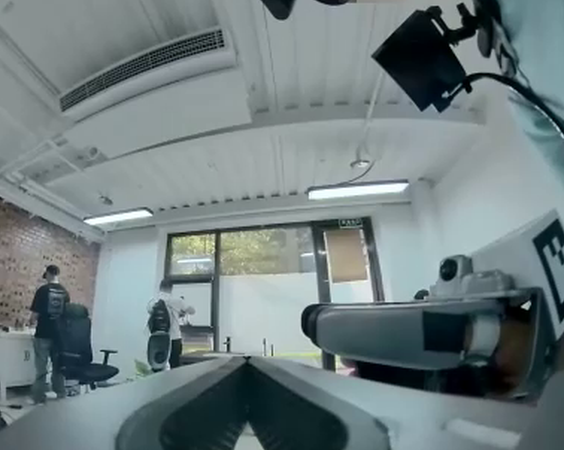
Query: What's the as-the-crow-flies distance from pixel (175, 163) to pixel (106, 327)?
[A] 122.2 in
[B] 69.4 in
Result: [A]
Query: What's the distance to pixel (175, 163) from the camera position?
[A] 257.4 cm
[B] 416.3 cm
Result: [A]
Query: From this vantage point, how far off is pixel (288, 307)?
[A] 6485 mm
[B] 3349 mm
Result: [B]
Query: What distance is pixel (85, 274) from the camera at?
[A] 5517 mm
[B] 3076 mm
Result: [B]
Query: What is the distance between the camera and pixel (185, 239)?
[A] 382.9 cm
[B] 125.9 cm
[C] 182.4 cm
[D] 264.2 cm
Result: [A]
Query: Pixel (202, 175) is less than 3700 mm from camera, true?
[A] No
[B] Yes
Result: [B]
